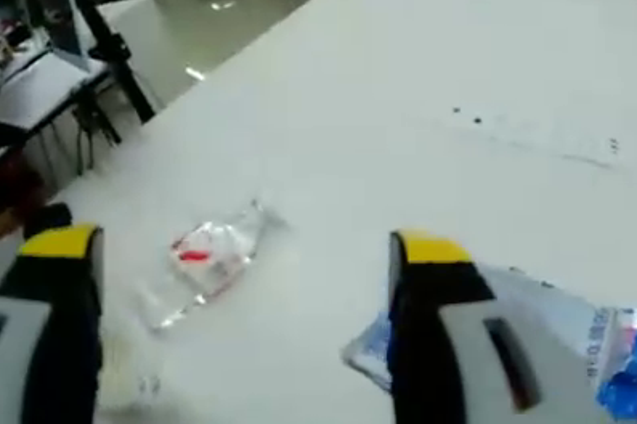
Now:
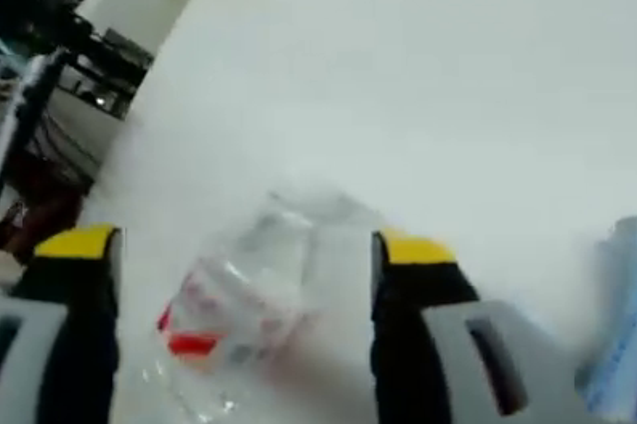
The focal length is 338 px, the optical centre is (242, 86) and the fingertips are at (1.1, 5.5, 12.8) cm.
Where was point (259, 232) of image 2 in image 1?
[236, 218]
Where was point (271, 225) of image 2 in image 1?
[243, 218]
